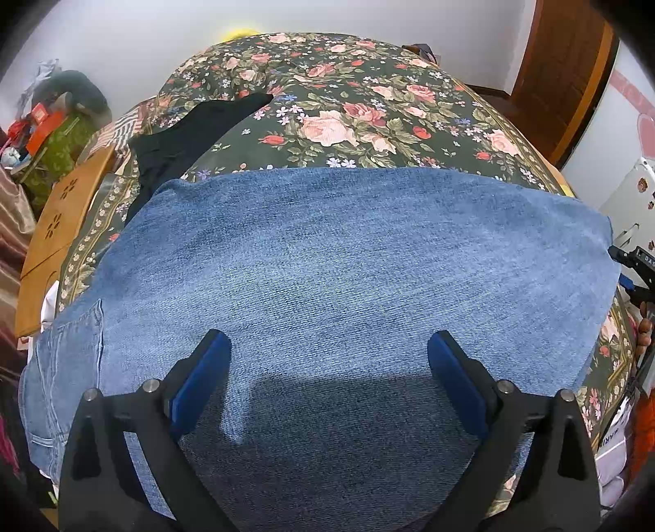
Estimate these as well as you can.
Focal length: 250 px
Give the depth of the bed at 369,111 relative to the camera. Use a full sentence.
The bed at 369,111 appears at a camera distance of 27.3 centimetres.
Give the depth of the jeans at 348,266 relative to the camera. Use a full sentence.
The estimated depth of the jeans at 348,266 from the camera is 12.7 centimetres.
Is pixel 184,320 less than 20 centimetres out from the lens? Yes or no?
yes
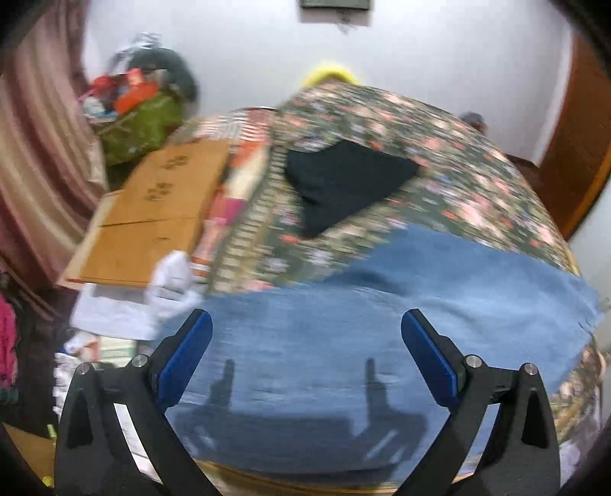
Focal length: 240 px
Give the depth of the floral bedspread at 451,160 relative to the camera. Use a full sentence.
The floral bedspread at 451,160 appears at a camera distance of 45.1 centimetres.
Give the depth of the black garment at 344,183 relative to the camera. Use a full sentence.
The estimated depth of the black garment at 344,183 from the camera is 43.3 centimetres.
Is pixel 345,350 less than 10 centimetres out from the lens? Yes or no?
no
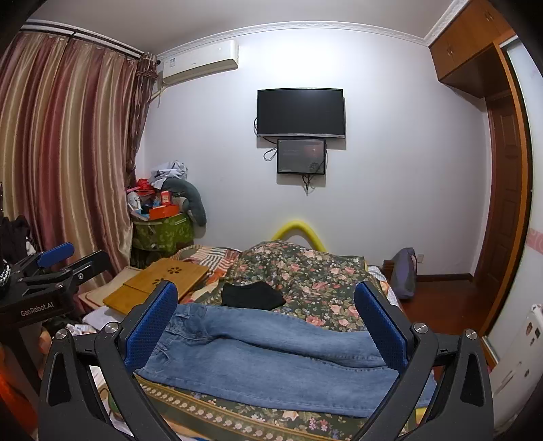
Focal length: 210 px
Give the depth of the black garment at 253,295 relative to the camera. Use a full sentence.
The black garment at 253,295 appears at a camera distance of 79.4 centimetres.
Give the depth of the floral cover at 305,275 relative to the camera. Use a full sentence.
The estimated depth of the floral cover at 305,275 from the camera is 91.1 centimetres.
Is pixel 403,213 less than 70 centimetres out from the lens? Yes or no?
no
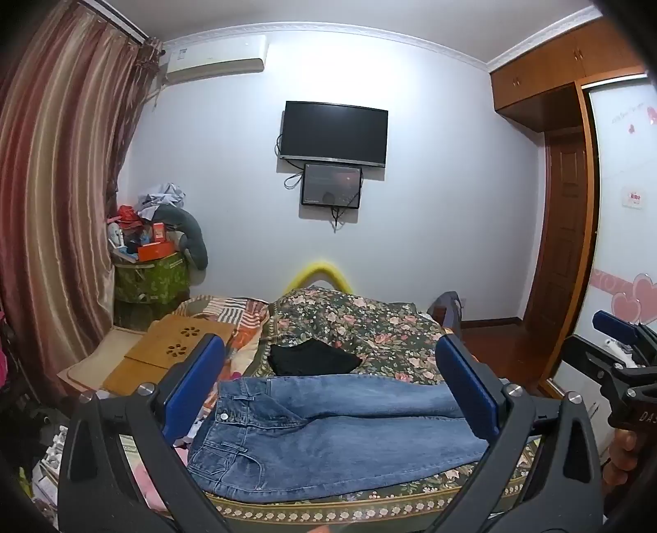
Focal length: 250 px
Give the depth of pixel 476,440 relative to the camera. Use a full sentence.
Pixel 476,440 appears at a camera distance of 35.5 centimetres.
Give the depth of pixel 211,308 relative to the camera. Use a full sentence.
The estimated depth of pixel 211,308 from the camera is 110.7 centimetres.
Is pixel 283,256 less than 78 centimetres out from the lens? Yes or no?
no
